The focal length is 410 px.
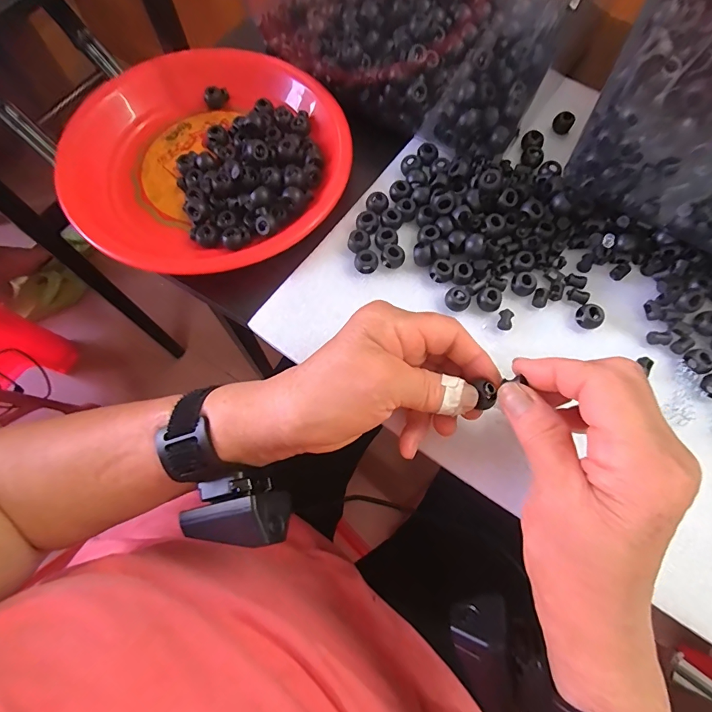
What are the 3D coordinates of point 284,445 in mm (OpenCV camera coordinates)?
(-39, 49, 222)

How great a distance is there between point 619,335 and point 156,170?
38.9 cm

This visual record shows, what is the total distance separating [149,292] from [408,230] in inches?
45.70

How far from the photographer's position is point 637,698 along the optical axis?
0.558 feet

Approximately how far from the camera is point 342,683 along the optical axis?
25.0 cm

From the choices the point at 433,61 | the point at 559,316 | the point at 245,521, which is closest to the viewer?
the point at 245,521

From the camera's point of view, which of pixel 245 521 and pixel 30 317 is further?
pixel 30 317

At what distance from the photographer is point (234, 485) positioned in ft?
0.796

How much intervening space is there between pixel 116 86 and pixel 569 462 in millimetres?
440

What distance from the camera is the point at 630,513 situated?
0.154 meters

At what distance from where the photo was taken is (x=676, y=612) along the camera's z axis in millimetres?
238

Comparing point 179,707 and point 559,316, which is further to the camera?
point 559,316

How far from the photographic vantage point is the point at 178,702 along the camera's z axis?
186mm

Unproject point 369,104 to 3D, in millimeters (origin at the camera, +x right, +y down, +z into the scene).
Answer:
(11, -219, 354)

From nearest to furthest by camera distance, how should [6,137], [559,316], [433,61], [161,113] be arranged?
[559,316], [433,61], [161,113], [6,137]

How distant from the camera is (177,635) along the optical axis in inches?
8.21

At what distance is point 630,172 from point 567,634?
287 millimetres

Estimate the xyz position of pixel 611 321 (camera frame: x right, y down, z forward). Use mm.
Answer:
(184, -25, 294)

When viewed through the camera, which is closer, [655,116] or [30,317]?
[655,116]

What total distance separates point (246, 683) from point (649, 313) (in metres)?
0.345

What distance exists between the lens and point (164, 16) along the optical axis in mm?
610

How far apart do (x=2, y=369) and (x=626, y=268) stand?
1.135 meters

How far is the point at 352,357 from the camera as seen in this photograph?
0.208 m
